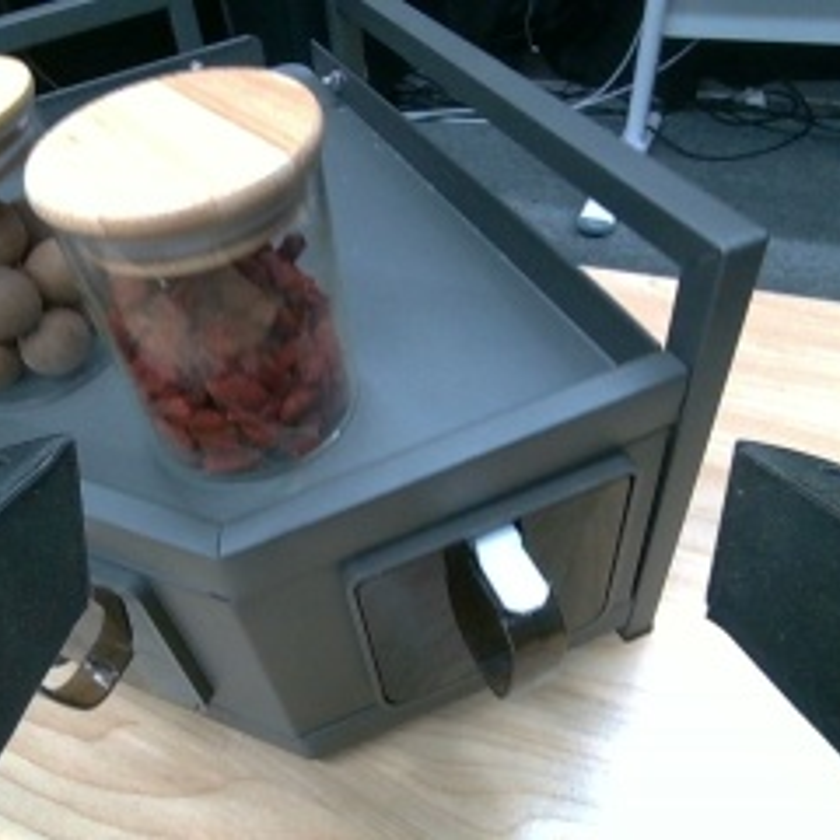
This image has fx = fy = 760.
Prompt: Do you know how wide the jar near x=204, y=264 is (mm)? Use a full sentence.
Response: Side to side, the width of the jar near x=204, y=264 is about 54 millimeters.

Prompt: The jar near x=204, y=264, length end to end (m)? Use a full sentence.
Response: The longest measurement of the jar near x=204, y=264 is around 0.099 meters.

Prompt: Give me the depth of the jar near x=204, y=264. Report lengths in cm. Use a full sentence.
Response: The jar near x=204, y=264 sits 15.3 centimeters from the camera.

